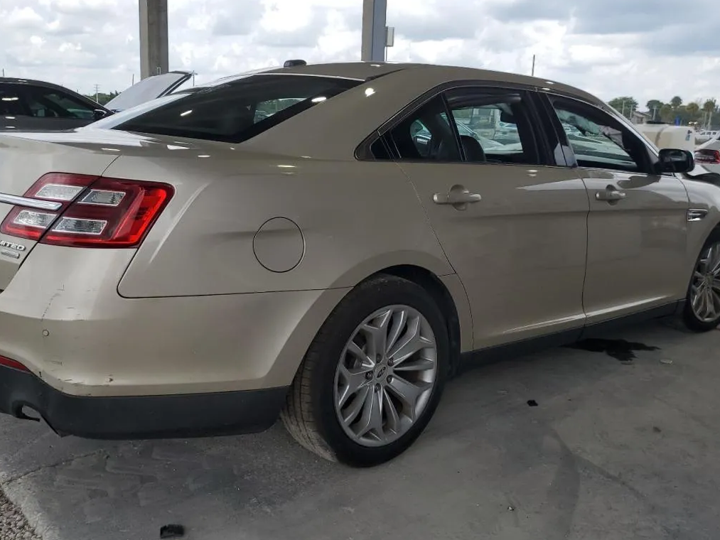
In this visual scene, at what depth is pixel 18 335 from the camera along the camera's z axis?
208 cm

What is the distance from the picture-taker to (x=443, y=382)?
2890 millimetres

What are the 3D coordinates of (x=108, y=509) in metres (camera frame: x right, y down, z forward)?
(-0.84, 0.80, 2.41)

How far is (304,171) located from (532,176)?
1235 millimetres

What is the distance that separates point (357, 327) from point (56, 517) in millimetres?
1161

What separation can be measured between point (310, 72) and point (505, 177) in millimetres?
946

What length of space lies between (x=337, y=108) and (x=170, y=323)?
104 centimetres

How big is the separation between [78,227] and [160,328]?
366 mm

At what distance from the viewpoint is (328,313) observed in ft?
7.81

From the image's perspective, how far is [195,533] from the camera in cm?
231

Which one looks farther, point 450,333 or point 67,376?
point 450,333

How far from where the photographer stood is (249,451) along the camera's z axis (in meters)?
2.85

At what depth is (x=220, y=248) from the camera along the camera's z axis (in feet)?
6.95

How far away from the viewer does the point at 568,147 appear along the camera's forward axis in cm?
344

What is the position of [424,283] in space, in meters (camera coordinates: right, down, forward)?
(0.25, 0.05, 2.82)

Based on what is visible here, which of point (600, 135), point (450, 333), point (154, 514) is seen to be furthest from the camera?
point (600, 135)

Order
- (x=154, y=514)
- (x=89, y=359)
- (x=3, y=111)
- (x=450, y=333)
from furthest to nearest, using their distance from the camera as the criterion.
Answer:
1. (x=3, y=111)
2. (x=450, y=333)
3. (x=154, y=514)
4. (x=89, y=359)

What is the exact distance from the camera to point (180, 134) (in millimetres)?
2614

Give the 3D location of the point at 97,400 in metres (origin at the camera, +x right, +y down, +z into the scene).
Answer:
(-0.75, 0.37, 2.07)

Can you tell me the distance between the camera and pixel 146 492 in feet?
8.30

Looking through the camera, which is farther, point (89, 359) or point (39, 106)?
point (39, 106)

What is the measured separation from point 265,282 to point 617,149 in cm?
239

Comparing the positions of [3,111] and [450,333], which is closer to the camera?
[450,333]
